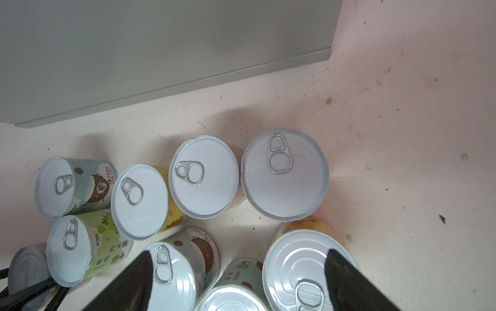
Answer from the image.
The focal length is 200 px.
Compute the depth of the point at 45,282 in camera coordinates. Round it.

Roughly 22 cm

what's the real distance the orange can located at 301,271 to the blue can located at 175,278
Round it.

Roughly 12 cm

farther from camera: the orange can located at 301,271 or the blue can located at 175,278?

The blue can

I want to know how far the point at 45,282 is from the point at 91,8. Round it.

Roughly 29 cm

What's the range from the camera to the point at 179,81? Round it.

Roughly 25 cm

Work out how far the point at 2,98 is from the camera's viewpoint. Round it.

Roughly 24 cm

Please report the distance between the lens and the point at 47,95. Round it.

Roughly 25 cm

